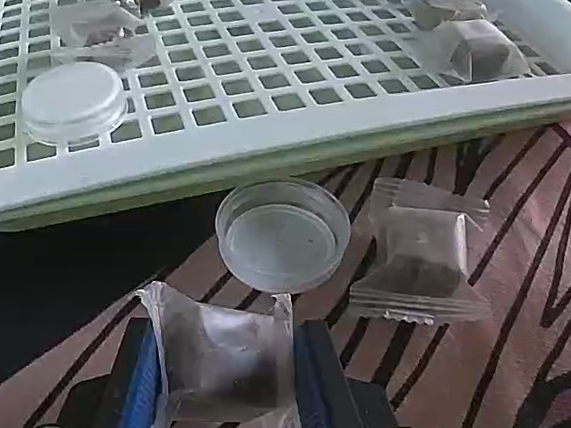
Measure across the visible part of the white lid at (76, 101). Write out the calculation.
Real span ≈ 3.8 cm
Edge pixels: (21, 112), (124, 93)
Span in pixels = √((124 - 21)² + (112 - 93)²) = 105 px
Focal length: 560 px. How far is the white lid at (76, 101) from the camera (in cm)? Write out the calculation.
Depth = focal length × real span / span in pixels = 560 × 3.8 / 105 = 20.3 cm
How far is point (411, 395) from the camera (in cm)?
13.7
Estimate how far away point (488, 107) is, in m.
0.169
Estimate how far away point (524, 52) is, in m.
0.246
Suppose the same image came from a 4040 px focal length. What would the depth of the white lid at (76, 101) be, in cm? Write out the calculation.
Depth = focal length × real span / span in pixels = 4040 × 3.8 / 105 = 146.2 cm
